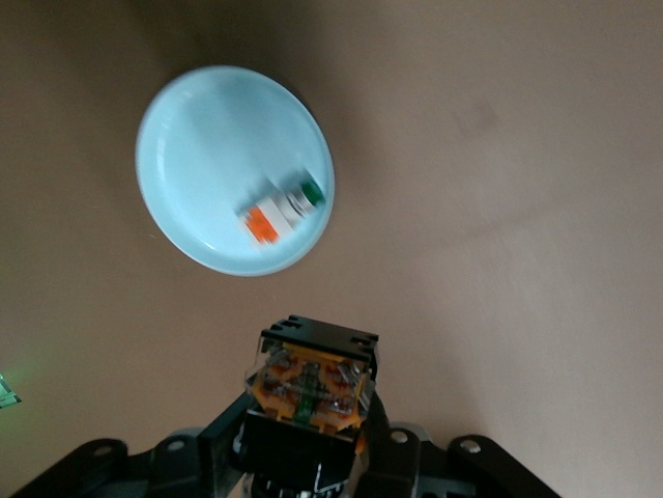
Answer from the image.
(1) What depth would a depth sensor at the camera report for the spot at pixel (451, 352)?
Solution: It's 40.1cm away.
(2) What depth would a depth sensor at the camera report for the spot at pixel (30, 341)?
Solution: It's 49.8cm away.
(3) What depth would a depth sensor at the camera report for the spot at pixel (127, 161)?
Solution: It's 39.1cm away.
(4) What depth would a depth sensor at the camera report for the spot at pixel (184, 171)?
Solution: It's 38.1cm away.
(5) What depth would a depth sensor at the camera report for the spot at pixel (353, 71)?
Solution: It's 32.8cm away.
